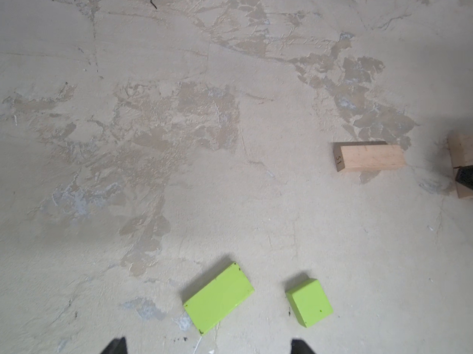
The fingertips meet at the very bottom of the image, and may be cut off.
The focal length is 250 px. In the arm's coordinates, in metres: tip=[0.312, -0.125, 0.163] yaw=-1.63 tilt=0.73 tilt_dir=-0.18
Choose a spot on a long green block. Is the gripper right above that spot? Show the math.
Long green block: pixel (219, 298)
Going straight down, the gripper lands at: (189, 286)
Error right in the image: about 0.025 m
Error up in the image: about -0.008 m
Image right, in the arm's axes = (cos(yaw), sin(yaw)) = (cos(-1.63), sin(-1.63)) = (-0.059, -0.998)
Image up, in the arm's axes = (-sin(yaw), cos(yaw)) = (0.998, -0.059)
Move = error right * image right + error up * image up = 0.025 * (-0.059, -0.998) + (-0.008) * (0.998, -0.059) = (-0.009, -0.024) m
New position = tip + move = (0.312, -0.125) + (-0.009, -0.024) = (0.303, -0.149) m
Length of the move = sqrt((-0.009)^2 + (-0.024)^2) = 0.026 m
Lined up (within 0.02 m)? 0.026 >= 0.02, so no
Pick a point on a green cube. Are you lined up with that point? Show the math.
Green cube: pixel (309, 303)
Going straight down, the gripper lands at: (189, 286)
Error right in the image: about 0.110 m
Error up in the image: about -0.014 m
Image right, in the arm's axes = (cos(yaw), sin(yaw)) = (cos(-1.63), sin(-1.63)) = (-0.059, -0.998)
Image up, in the arm's axes = (-sin(yaw), cos(yaw)) = (0.998, -0.059)
Move = error right * image right + error up * image up = 0.110 * (-0.059, -0.998) + (-0.014) * (0.998, -0.059) = (-0.020, -0.109) m
New position = tip + move = (0.312, -0.125) + (-0.020, -0.109) = (0.292, -0.234) m
Length of the move = sqrt((-0.020)^2 + (-0.109)^2) = 0.111 m
Lined up (within 0.02 m)? 0.111 >= 0.02, so no
